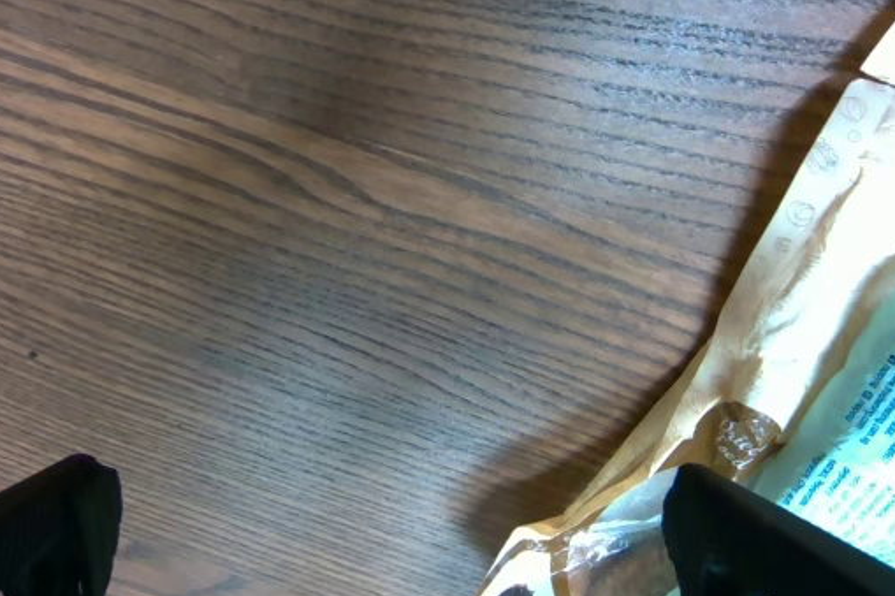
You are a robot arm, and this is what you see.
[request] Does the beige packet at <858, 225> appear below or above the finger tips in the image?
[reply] Above
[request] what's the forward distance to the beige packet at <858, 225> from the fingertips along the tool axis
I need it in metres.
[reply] 0.050 metres
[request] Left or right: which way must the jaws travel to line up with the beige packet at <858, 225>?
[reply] Right
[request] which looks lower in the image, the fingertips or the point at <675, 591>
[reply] The point at <675, 591>
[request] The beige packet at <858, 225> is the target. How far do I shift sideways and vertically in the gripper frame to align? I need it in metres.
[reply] Right by 0.107 metres, up by 0.029 metres
